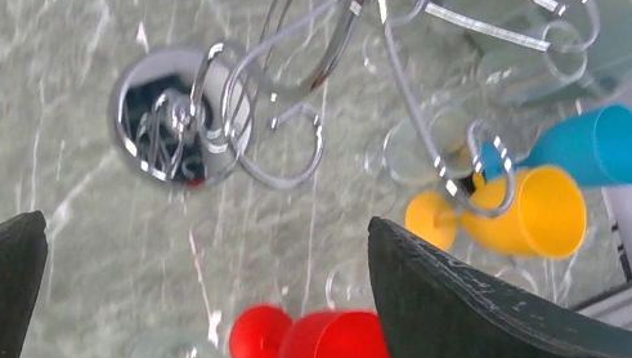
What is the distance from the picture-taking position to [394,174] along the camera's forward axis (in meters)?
0.67

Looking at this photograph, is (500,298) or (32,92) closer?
(500,298)

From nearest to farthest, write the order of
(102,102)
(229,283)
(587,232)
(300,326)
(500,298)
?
(500,298), (300,326), (102,102), (229,283), (587,232)

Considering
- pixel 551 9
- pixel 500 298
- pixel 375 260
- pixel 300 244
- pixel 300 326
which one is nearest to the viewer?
pixel 500 298

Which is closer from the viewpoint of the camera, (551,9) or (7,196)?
(7,196)

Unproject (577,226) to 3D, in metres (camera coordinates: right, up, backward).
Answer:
(0.239, -0.043, -0.561)

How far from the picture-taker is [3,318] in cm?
11.4

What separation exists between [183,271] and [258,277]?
79 mm

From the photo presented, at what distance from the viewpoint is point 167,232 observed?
1.714 ft

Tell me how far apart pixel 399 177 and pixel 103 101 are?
344 millimetres

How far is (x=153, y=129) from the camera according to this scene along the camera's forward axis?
20.05 inches

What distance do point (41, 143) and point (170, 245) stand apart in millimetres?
153

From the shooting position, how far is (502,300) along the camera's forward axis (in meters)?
0.10

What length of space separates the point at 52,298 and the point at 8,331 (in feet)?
1.27

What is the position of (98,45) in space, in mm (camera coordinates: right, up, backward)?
(-211, 129, -510)

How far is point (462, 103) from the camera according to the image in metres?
0.73

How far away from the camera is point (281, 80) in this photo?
609 mm

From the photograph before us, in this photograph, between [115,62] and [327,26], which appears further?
[327,26]

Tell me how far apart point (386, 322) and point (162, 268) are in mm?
417

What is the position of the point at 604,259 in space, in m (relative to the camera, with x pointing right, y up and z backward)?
(0.390, -0.110, -0.835)

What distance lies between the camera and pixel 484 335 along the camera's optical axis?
0.09m

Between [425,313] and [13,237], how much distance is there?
0.297 ft

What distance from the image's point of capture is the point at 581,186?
0.64 meters
